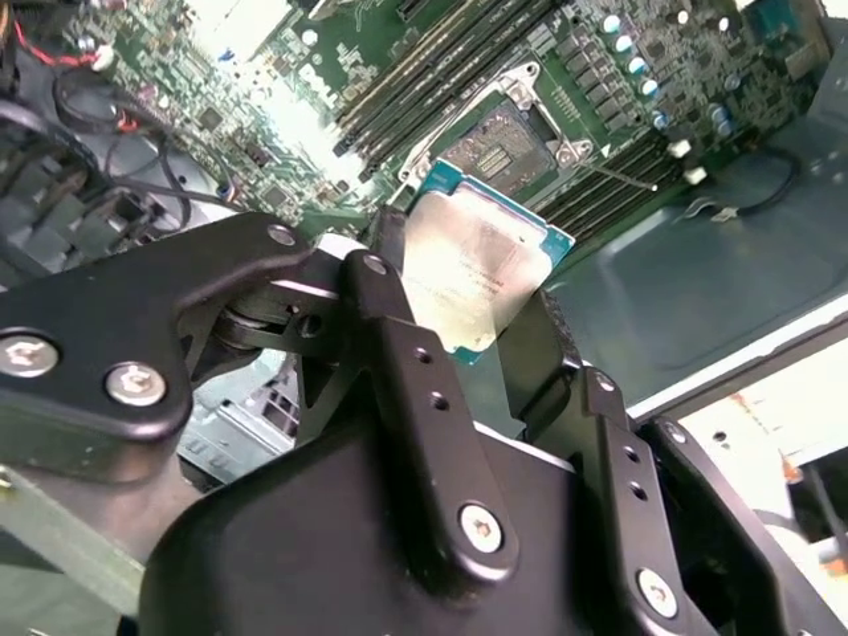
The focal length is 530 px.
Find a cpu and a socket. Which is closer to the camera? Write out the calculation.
Cpu: pixel (478, 270), depth ≈ 15.1 cm
Socket: pixel (510, 141), depth ≈ 31.2 cm
Depths: 15.1 < 31.2
Closer: cpu
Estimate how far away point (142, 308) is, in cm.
7.6
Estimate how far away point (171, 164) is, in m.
0.343
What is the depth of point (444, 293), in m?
0.155
